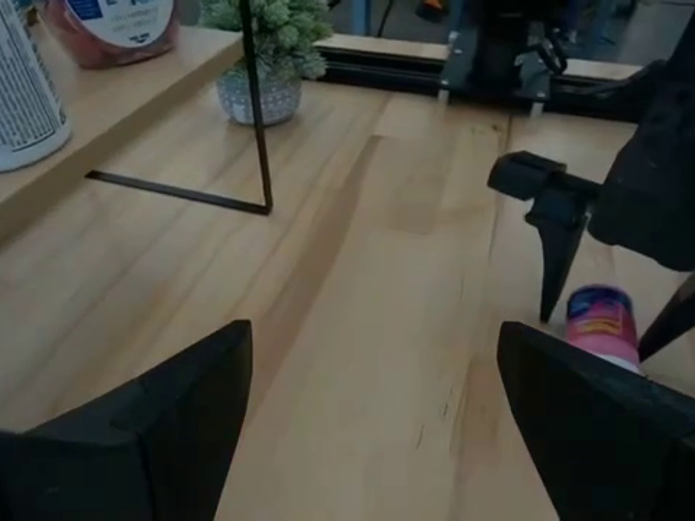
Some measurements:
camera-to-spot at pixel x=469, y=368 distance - 29.2 cm
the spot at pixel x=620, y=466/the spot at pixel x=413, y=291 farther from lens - the spot at pixel x=413, y=291
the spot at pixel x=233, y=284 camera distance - 34.4 cm
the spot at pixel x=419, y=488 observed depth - 23.9 cm
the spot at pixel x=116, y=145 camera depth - 21.6 cm
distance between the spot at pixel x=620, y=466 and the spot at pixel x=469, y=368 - 22.9 cm
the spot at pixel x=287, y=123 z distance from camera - 52.6 cm
